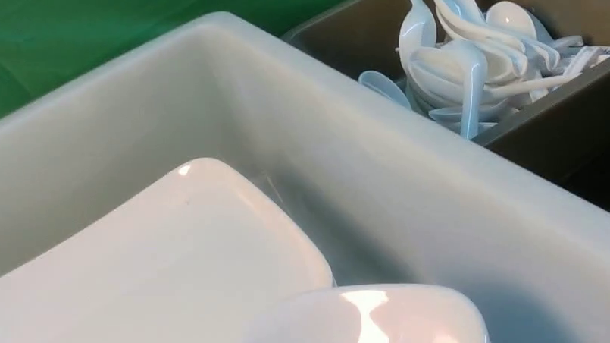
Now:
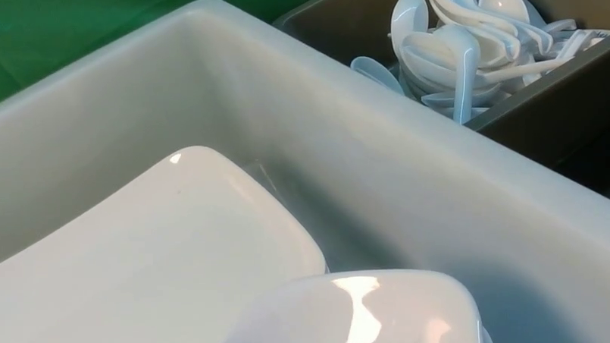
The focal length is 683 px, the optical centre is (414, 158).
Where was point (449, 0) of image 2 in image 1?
[457, 16]
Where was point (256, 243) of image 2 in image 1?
[263, 256]
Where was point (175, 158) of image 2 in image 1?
[184, 169]
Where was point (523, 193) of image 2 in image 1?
[531, 208]
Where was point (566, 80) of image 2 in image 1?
[573, 97]
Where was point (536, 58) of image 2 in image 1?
[543, 73]
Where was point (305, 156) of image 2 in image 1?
[312, 169]
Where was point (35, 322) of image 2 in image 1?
[43, 332]
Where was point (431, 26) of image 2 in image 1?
[439, 41]
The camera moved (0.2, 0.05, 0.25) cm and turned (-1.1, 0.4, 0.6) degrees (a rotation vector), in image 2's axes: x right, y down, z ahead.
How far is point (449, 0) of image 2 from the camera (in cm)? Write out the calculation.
Match in image 1: (457, 16)
Lens distortion: small
Corrected for the turn = (457, 16) rotated by (1.1, -0.4, -0.6) degrees = (451, 2)
Disparity in x = 451 - 449 = 2 px, too small to triangulate
Depth by eye ≈ 57.8 cm
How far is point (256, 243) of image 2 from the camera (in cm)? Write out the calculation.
Match in image 1: (263, 256)
Lens distortion: small
Corrected for the turn = (263, 256) rotated by (1.1, -0.4, -0.6) degrees = (259, 244)
Disparity in x = 259 - 256 = 3 px, too small to triangulate
Depth by eye ≈ 45.0 cm
